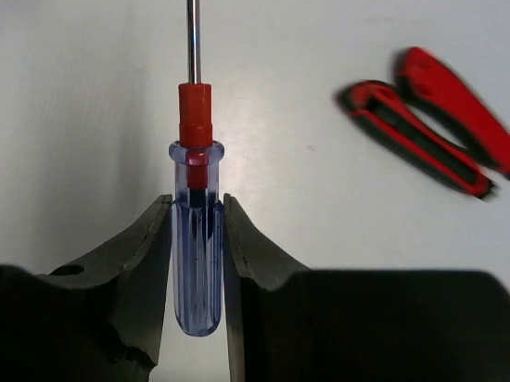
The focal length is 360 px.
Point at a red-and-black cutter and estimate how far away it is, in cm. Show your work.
Position in the image: (428, 85)
Opposite edges: (403, 157), (470, 89)
Span in the image = √((470 − 403)² + (157 − 89)²) = 95 px
Actual span ≈ 7.8 cm
Distance from the camera = focal length × actual span / span in the image = 360 × 7.8 / 95 = 29.6 cm
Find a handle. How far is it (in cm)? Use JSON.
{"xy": [371, 103], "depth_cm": 29.5}
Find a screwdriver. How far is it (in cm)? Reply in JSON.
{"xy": [197, 210], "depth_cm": 13.4}
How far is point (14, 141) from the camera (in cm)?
27.4
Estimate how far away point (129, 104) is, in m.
0.285
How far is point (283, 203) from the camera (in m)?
0.303
